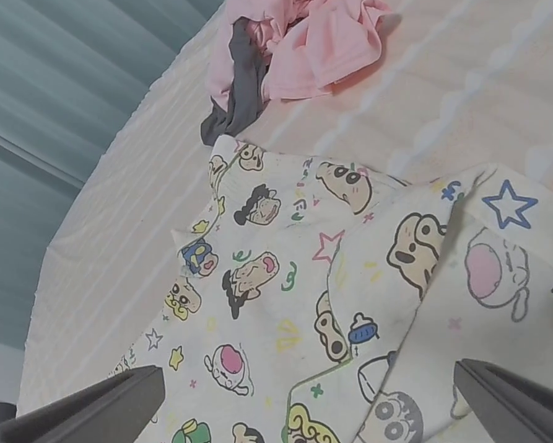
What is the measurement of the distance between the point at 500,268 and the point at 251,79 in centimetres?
33.5

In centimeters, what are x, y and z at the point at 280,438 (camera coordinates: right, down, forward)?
(0.1, 13.6, 18.0)

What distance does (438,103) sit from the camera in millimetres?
207

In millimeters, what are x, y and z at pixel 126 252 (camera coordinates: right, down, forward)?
(-250, 52, 508)

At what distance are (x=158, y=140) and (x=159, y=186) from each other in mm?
193

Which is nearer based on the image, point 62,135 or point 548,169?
point 548,169

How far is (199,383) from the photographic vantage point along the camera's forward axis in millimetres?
259

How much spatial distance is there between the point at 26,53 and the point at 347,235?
1.604m

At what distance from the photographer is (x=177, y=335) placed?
1.003 feet

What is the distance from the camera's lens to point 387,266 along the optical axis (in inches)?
6.85

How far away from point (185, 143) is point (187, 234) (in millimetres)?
234

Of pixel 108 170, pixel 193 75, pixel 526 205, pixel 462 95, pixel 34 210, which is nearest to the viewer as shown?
pixel 526 205

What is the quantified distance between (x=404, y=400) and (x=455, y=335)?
4.4 cm

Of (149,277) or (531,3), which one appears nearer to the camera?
(531,3)

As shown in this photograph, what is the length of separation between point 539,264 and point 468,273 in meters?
0.038

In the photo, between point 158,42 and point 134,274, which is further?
point 158,42

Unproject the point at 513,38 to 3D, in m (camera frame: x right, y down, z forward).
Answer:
(0.173, -0.134, 0.179)

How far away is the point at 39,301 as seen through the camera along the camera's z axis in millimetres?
1017

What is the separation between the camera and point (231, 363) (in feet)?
0.799

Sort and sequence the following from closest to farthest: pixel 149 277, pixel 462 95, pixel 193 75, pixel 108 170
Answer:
pixel 462 95 → pixel 149 277 → pixel 193 75 → pixel 108 170

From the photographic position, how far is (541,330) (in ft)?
0.382

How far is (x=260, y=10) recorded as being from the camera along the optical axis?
13.21 inches

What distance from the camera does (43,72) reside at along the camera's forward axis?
1155mm
